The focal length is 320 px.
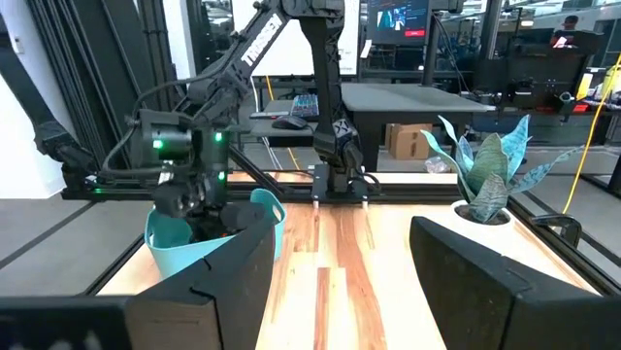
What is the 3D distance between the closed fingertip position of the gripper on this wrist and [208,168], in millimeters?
355

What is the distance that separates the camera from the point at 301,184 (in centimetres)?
75.7

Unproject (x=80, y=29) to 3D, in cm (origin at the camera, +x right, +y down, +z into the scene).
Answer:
(-168.9, -103.1, 221.9)

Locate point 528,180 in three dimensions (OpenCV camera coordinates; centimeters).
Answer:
(30.2, 0.8, 44.7)

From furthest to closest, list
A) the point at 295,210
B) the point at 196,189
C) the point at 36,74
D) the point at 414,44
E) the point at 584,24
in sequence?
the point at 584,24
the point at 36,74
the point at 414,44
the point at 295,210
the point at 196,189

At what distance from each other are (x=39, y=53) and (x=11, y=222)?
123.6 centimetres

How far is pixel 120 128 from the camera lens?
8.339 ft

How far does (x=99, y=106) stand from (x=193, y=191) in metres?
2.65

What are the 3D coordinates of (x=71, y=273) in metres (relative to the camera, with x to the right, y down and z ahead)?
(-1.300, 0.522, 1.647)

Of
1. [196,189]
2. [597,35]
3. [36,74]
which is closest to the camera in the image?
[196,189]

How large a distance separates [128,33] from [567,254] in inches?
126.16

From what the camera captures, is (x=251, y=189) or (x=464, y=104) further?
(x=464, y=104)

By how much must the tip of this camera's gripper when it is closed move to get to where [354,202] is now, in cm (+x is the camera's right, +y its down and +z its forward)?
(7.2, 4.2, 57.8)

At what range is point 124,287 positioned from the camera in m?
0.46

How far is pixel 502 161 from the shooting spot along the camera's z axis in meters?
0.42

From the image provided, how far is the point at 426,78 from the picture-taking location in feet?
4.73

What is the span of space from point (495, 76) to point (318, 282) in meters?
2.33

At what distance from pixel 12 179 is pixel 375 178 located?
3.03m

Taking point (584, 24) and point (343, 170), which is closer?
point (343, 170)

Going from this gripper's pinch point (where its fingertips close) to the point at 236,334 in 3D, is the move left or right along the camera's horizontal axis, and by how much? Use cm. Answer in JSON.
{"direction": "left", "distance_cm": 2.8}

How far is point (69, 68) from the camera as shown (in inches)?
90.69

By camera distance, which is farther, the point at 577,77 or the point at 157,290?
the point at 577,77

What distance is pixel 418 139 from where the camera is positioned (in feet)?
10.45

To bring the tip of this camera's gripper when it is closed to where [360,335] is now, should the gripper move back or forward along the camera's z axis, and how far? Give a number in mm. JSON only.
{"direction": "forward", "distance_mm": 273}

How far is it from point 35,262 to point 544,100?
3.22 meters

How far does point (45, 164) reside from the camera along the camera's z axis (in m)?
2.48

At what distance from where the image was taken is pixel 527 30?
124.98 inches
